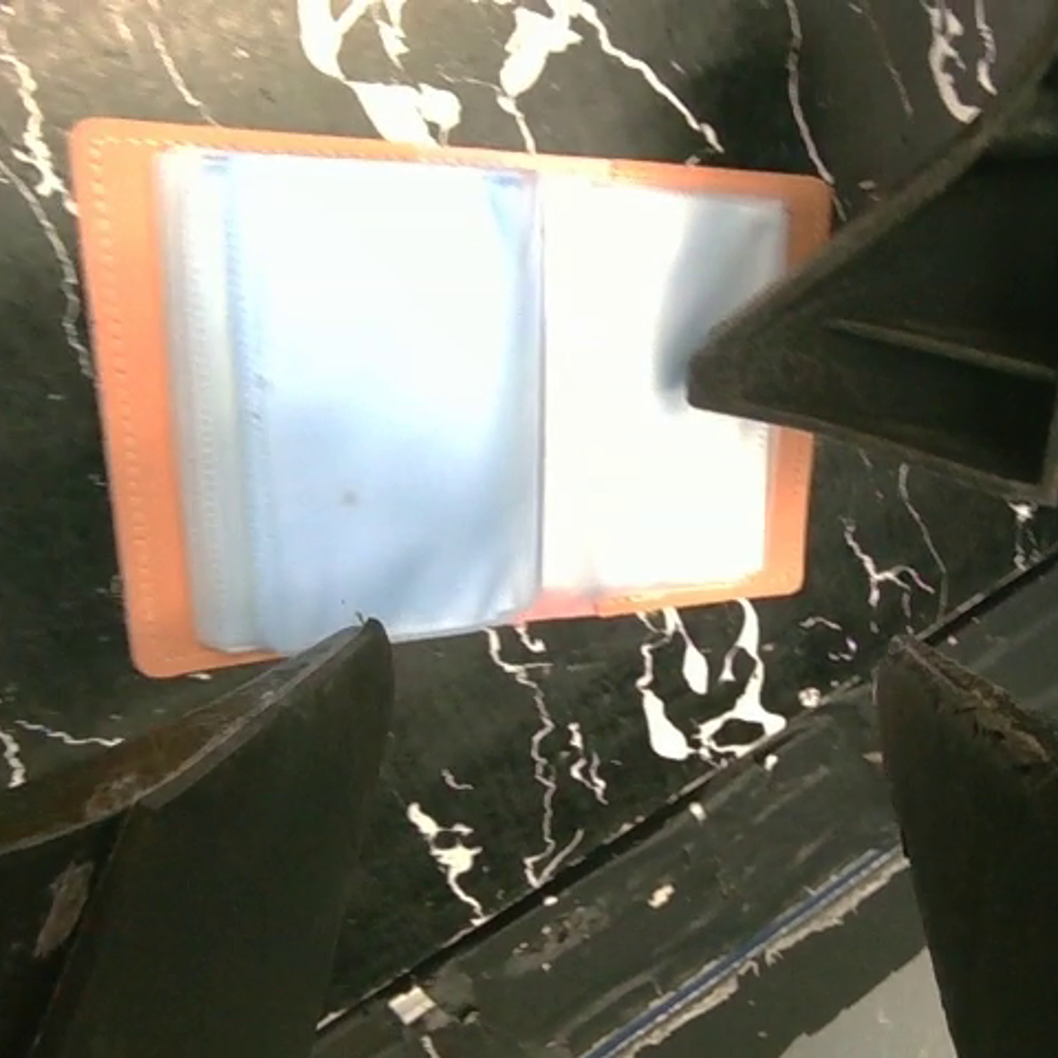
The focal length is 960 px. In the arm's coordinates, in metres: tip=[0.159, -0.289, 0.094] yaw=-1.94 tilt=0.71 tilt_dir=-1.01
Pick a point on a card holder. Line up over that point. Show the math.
Card holder: pixel (389, 479)
Going straight down, the gripper lands at: (482, 527)
Error right in the picture ≈ -0.019 m
Error up in the picture ≈ 0.014 m
Picture right, in the arm's axes = (cos(yaw), sin(yaw)) = (cos(-1.94), sin(-1.94)) = (-0.361, -0.933)
Picture up, in the arm's axes = (-sin(yaw), cos(yaw)) = (0.933, -0.361)
Move = error right × picture right + error up × picture up = -0.019 × (-0.361, -0.933) + 0.014 × (0.933, -0.361) = (0.020, 0.013) m
Goal = tip + move = (0.159, -0.289) + (0.020, 0.013) = (0.179, -0.276) m
Distance to move = √(0.020² + 0.013²) = 0.024 m
Lined up already (within 0.02 m)? 0.024 ≥ 0.02, so no
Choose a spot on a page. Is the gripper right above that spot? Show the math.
Page: pixel (662, 258)
Going straight down, the gripper lands at: (482, 527)
Error right in the picture ≈ 0.046 m
Error up in the picture ≈ 0.055 m
Picture right, in the arm's axes = (cos(yaw), sin(yaw)) = (cos(-1.94), sin(-1.94)) = (-0.361, -0.933)
Picture up, in the arm's axes = (-sin(yaw), cos(yaw)) = (0.933, -0.361)
Move = error right × picture right + error up × picture up = 0.046 × (-0.361, -0.933) + 0.055 × (0.933, -0.361) = (0.035, -0.063) m
Goal = tip + move = (0.159, -0.289) + (0.035, -0.063) = (0.194, -0.352) m
Distance to move = √(0.035² + (-0.063)²) = 0.072 m
Lined up (within 0.02 m)? 0.072 ≥ 0.02, so no
